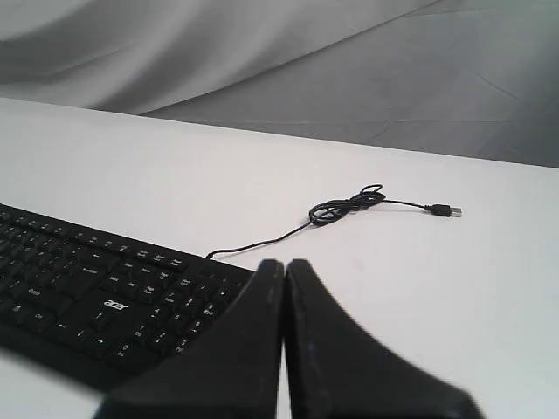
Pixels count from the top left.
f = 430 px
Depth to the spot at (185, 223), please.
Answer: Maybe 49.8 cm.
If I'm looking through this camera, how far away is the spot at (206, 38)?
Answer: Close to 108.3 cm.
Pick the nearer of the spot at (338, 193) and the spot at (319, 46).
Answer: The spot at (338, 193).
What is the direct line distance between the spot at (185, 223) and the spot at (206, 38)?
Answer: I get 72.3 cm.
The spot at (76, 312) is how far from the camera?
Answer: Close to 34.6 cm.
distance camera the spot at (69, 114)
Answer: About 85.7 cm.
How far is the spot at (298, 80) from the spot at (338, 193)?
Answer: They're about 59.2 cm apart.
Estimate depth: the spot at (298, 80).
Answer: Somewhere near 107.0 cm.
